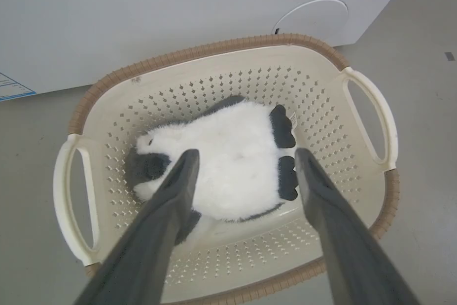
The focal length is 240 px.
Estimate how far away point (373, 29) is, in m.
0.482
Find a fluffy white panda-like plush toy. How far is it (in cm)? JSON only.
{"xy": [234, 168], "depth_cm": 25.7}
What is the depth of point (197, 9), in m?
0.278
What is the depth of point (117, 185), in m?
0.267
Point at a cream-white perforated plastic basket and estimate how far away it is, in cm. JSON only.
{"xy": [214, 48], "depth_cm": 26.9}
